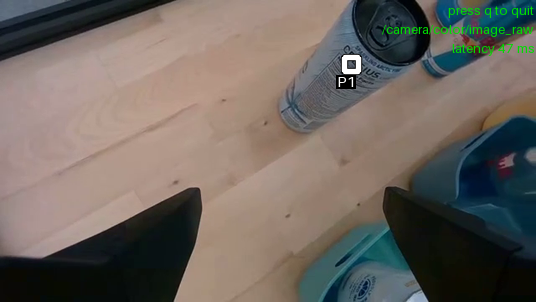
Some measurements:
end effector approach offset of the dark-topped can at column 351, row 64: 0.084 meters
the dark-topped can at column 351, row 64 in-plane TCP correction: 0.042 meters to the right and 0.050 meters up
